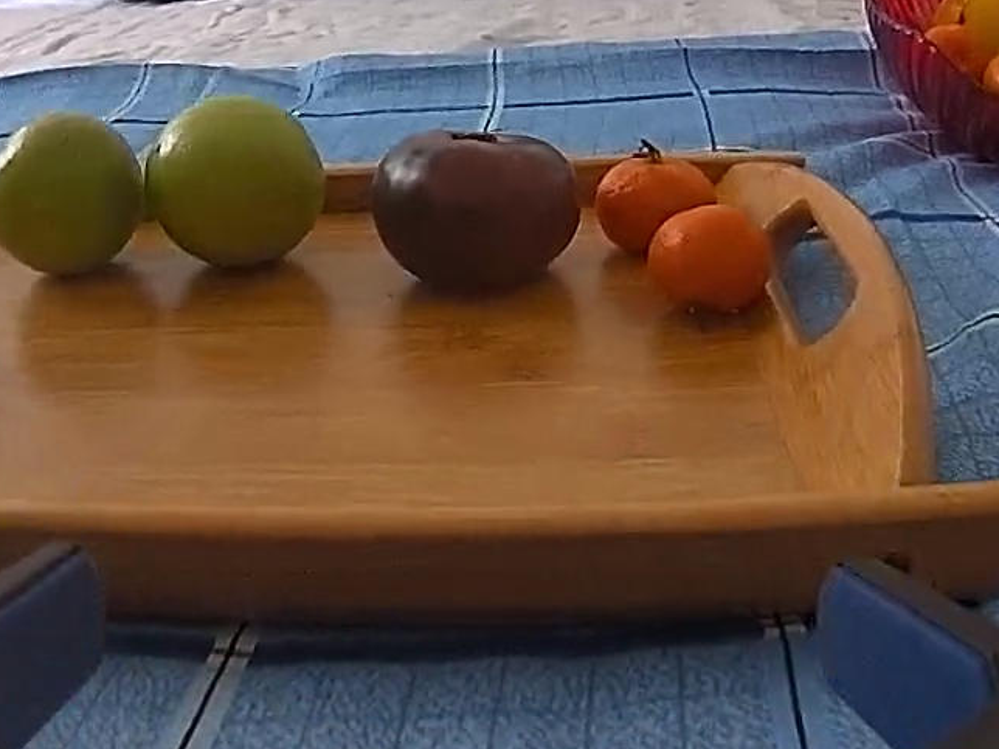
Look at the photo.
<question>To bring the wooden tray seen at column 318, row 434 to the dark purple fruit seen at column 473, row 210, is the motion to the right or to the left in the image?
A. right B. left</question>
<answer>A</answer>
<question>Up or down in the image: which way must the dark purple fruit seen at column 473, row 210 move to reach the wooden tray seen at column 318, row 434?
A. down B. up</question>
<answer>A</answer>
<question>Is the dark purple fruit seen at column 473, row 210 too wide relative to a 26 mm gripper opening?
A. Yes B. No</question>
<answer>A</answer>
